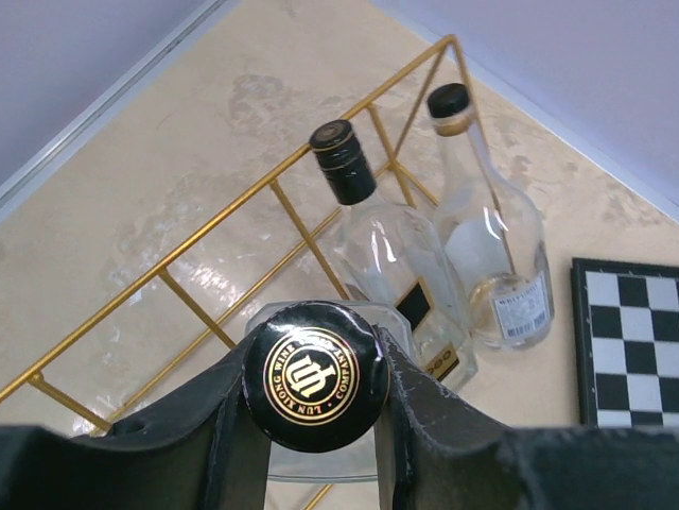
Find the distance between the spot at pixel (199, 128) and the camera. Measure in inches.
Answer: Close to 20.1 in.
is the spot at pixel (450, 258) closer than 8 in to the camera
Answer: No
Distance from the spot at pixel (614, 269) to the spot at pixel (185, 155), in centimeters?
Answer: 48.8 cm
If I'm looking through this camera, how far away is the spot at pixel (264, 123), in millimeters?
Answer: 520 mm from the camera.
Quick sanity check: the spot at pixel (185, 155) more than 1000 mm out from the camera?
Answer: No
